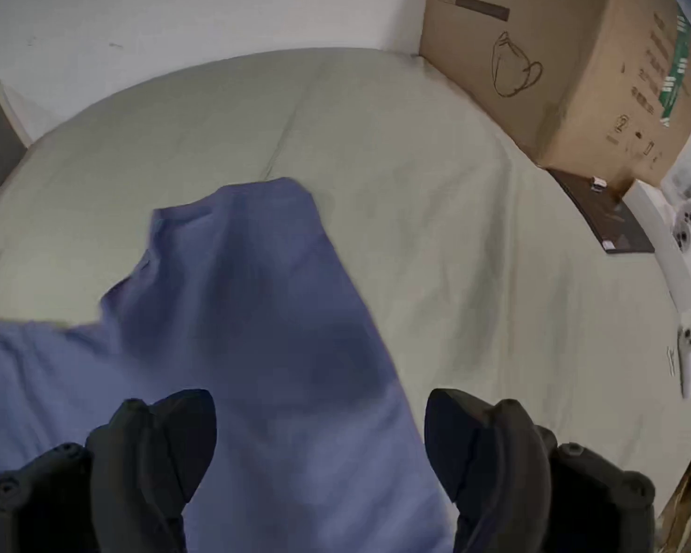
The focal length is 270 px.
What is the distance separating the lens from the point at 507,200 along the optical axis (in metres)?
0.26

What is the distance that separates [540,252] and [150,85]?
3.048 ft

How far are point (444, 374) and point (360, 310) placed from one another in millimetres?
74

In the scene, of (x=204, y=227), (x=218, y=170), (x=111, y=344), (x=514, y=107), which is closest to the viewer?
(x=111, y=344)

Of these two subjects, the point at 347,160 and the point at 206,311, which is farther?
the point at 347,160

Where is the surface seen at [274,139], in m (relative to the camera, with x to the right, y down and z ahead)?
(-0.083, -0.168, 0.289)

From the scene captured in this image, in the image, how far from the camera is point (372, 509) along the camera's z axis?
0.390ft

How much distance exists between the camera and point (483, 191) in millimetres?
265

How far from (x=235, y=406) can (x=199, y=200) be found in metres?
0.20

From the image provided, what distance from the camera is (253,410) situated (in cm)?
14.5

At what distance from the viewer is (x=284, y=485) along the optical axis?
122 millimetres

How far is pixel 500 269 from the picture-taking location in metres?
0.21

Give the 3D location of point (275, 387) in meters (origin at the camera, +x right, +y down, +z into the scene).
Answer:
(-0.043, 0.070, 0.153)

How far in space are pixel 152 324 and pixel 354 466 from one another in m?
0.17

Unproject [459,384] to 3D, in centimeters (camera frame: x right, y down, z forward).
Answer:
(7.9, 7.2, 16.1)

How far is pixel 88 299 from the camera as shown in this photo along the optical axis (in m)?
0.17

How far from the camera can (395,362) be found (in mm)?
167

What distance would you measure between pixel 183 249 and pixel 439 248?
0.726 ft

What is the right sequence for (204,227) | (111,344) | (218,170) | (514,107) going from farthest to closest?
(514,107), (218,170), (204,227), (111,344)

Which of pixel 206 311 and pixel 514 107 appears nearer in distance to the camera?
pixel 206 311

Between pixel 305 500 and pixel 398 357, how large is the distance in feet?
0.36

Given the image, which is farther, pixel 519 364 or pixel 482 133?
pixel 482 133

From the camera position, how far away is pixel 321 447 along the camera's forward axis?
13.7cm
